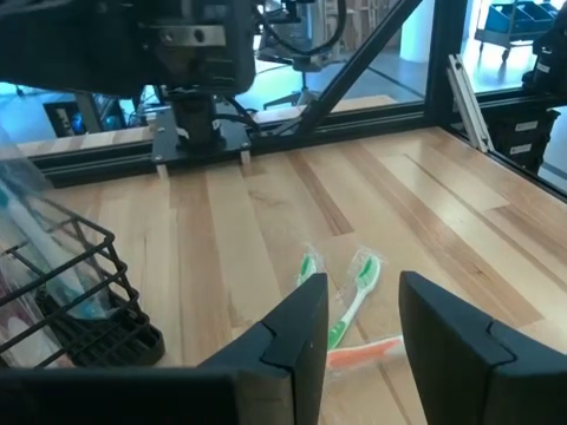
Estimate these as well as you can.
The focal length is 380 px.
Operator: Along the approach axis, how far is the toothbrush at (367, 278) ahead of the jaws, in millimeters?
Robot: Around 187 mm
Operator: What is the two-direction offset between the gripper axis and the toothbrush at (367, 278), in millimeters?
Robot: 19 mm to the right, then 102 mm down
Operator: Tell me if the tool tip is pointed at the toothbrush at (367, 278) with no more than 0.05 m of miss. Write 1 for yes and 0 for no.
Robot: 0
